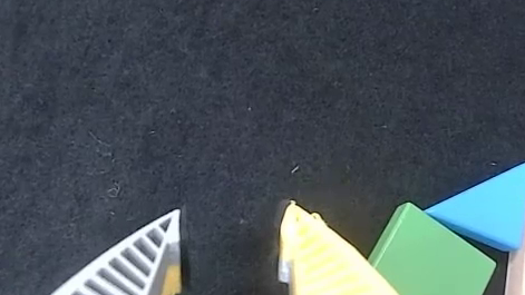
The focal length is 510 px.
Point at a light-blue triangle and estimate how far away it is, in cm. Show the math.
Position in the image: (487, 206)
Opposite edges: (477, 184), (509, 251)
Apparent size = sqrt((509 - 477)^2 + (251 - 184)^2) = 74 px
True size: about 2.5 cm
Distance = focal length * true size / apparent size = 510 * 2.5 / 74 = 17.2 cm
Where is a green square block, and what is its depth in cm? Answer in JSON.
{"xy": [431, 267], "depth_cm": 16.2}
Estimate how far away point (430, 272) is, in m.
0.162
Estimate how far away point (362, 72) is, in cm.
19.4
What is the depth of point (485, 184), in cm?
18.0
